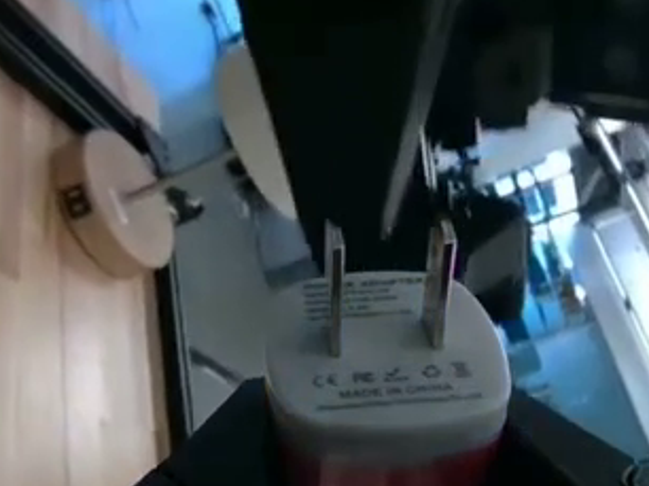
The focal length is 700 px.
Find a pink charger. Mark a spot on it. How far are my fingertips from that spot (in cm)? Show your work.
Where the fingertips would meet: pixel (392, 418), depth ≈ 10.9 cm
Pink charger: pixel (393, 408), depth ≈ 8.2 cm
Ahead = object depth − fingertip depth = 8.2 − 10.9 = -2.7 cm
Right of the fingertips ≈ -0.3 cm
Down from the fingertips ≈ -0.6 cm
Straight-line distance = √(ahead² + right² + down²) = √((-2.7)² + (-0.3)² + (-0.6)²) = 2.8 cm
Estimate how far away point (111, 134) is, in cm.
66.1
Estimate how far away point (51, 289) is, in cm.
54.8
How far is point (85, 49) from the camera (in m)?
0.731
